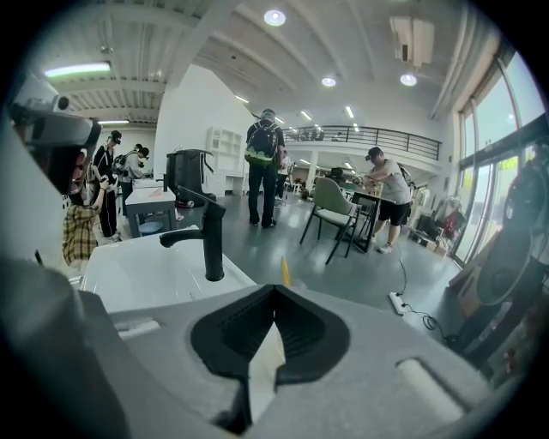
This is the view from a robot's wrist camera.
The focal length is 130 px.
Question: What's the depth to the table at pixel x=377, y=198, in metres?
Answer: About 1.291 metres from the camera.

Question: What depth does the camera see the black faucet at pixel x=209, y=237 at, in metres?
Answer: 0.232 metres from the camera.

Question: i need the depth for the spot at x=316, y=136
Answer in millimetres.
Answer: 5492 millimetres, roughly.

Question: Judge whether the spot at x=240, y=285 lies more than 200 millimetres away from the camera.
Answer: yep

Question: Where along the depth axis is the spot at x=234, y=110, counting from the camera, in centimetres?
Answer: Maybe 311.3 centimetres.

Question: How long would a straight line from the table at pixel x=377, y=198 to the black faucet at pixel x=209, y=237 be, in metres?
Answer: The distance is about 1.740 metres.

